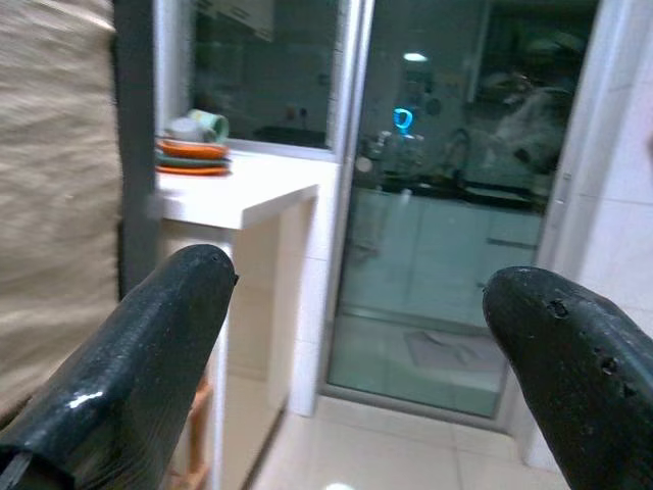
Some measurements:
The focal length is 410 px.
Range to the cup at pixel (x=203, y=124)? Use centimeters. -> 93.7 cm.
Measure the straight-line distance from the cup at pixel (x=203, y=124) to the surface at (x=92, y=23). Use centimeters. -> Close to 56.3 cm.
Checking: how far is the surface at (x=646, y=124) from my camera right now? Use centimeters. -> Depth: 90.2 cm.
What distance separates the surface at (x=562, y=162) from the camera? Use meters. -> That's 1.051 m.
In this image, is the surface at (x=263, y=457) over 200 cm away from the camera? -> no
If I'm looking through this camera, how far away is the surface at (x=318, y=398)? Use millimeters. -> I'd estimate 1329 mm.
